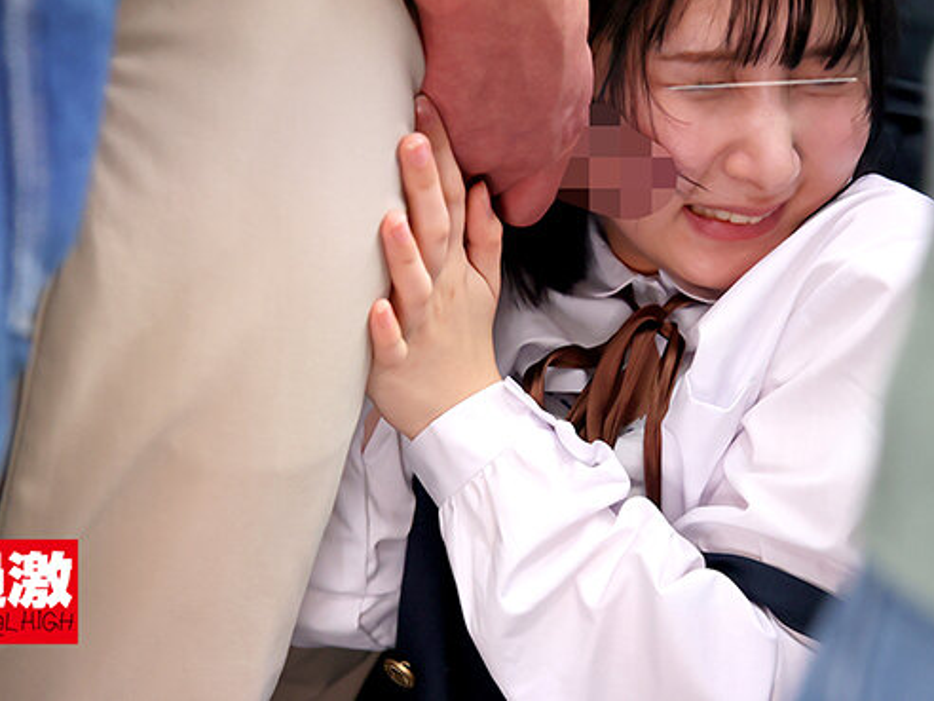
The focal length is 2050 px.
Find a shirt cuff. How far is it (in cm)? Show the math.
Location: (471, 437)
Edge pixels: (416, 475), (530, 397)
Span in the image = √((530 - 416)² + (475 - 397)²) = 138 px
Real span ≈ 7.2 cm
Depth = focal length · real span / span in the image = 2050 · 7.2 / 138 = 107.0 cm
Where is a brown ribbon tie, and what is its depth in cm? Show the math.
Location: (623, 382)
Edge pixels: (602, 439), (652, 306)
Span in the image = √((652 - 602)² + (439 - 306)²) = 142 px
Real span ≈ 8.1 cm
Depth = focal length · real span / span in the image = 2050 · 8.1 / 142 = 116.9 cm
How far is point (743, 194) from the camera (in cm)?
114.5
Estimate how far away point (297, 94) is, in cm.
87.1
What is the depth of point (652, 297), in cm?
121.7
